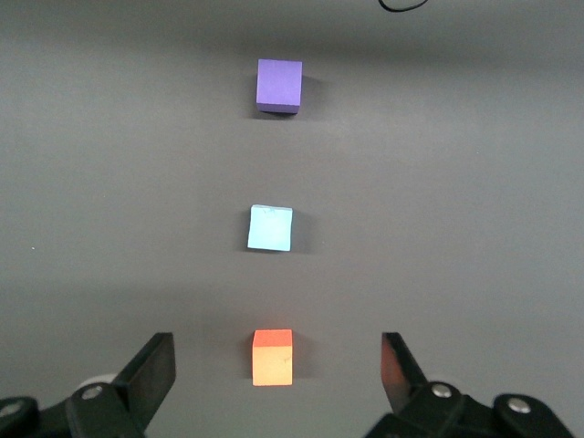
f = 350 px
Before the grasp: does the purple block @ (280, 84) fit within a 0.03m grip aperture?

Nope

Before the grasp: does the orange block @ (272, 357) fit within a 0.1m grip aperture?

Yep

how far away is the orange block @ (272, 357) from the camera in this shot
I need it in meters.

0.540m

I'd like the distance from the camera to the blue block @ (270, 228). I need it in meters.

0.533m

